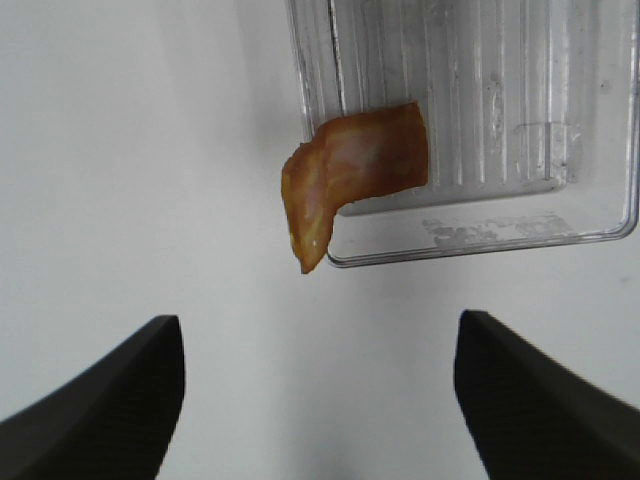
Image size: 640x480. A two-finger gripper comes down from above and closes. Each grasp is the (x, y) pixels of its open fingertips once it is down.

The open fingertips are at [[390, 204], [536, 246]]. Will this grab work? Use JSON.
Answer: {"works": false, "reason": "slips"}

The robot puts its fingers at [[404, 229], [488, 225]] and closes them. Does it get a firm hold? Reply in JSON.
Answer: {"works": false, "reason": "too_narrow"}

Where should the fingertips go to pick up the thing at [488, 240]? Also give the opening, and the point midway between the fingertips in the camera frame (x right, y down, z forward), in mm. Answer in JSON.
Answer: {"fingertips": [[415, 282], [516, 163]], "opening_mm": 75, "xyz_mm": [71, 4, 242]}

